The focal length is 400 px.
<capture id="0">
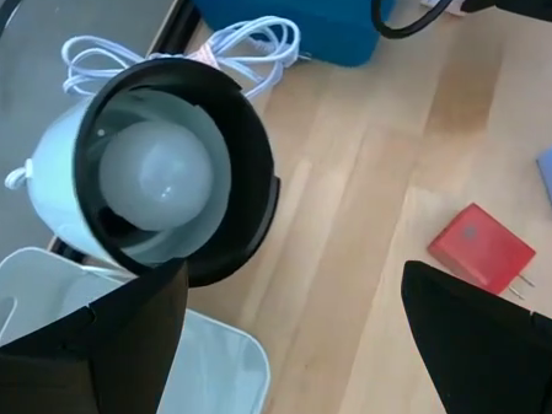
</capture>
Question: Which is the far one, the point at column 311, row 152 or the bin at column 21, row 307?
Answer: the point at column 311, row 152

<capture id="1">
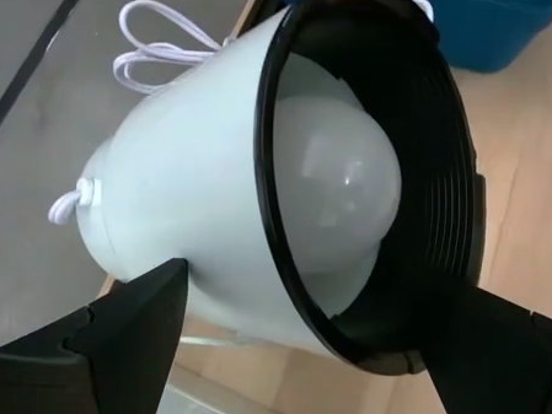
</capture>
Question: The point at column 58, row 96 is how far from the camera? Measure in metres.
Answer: about 1.447 m

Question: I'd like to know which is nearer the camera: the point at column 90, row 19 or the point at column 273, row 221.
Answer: the point at column 273, row 221

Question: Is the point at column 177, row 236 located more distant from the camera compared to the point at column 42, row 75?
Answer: no

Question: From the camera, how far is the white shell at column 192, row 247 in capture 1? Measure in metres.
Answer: about 0.106 m

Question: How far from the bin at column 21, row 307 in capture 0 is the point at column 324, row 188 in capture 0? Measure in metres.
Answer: about 0.254 m

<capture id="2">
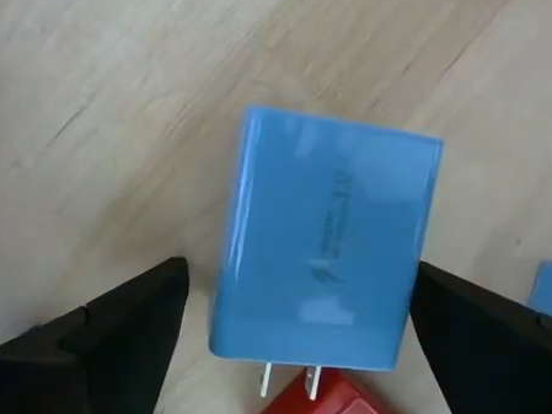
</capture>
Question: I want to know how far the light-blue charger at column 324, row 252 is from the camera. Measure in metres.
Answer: about 0.084 m

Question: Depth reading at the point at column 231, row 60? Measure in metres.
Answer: about 0.093 m

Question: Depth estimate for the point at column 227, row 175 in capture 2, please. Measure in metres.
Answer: about 0.097 m

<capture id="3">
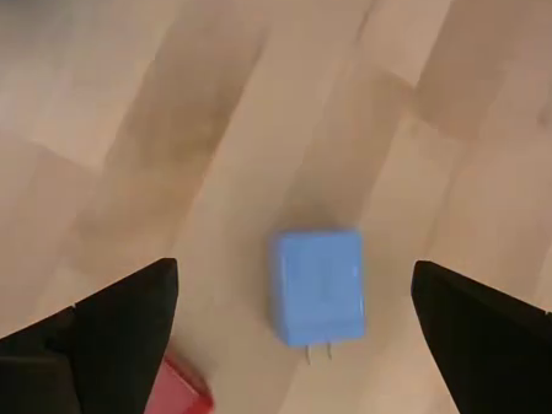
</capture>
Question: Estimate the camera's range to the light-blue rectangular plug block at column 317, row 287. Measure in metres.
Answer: about 0.203 m

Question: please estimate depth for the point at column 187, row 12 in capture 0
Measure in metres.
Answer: about 0.389 m

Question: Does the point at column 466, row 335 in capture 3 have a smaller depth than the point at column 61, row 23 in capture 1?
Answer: yes

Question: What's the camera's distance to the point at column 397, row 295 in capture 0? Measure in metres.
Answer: about 0.317 m

